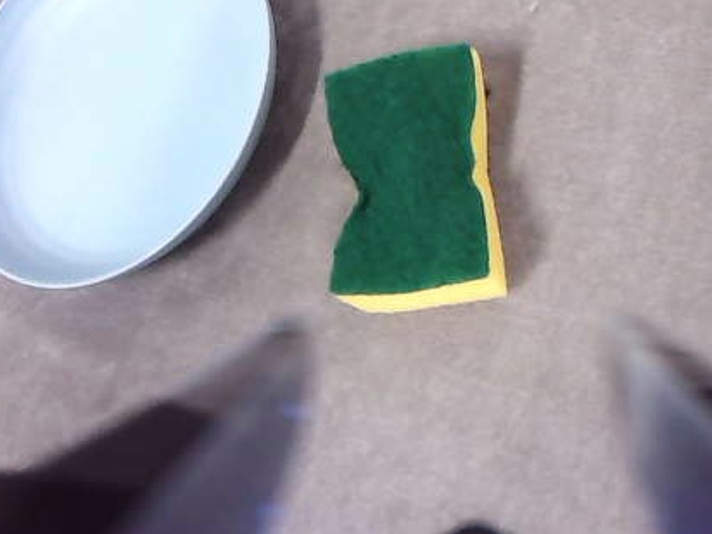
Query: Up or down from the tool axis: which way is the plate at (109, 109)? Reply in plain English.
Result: In the gripper's frame, pointing straight at the plate at (109, 109) requires the gripper to move down.
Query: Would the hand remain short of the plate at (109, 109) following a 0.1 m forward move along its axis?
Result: yes
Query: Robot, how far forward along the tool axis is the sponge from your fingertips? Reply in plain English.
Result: The fingertips would draw level with the sponge after a forward move of 0.150 m.
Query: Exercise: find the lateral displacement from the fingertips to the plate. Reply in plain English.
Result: The arm's lateral step to align the jaws with the plate is 0.185 m to the left.
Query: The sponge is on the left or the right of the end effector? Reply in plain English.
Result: Relative to my fingers, the sponge is on my left.
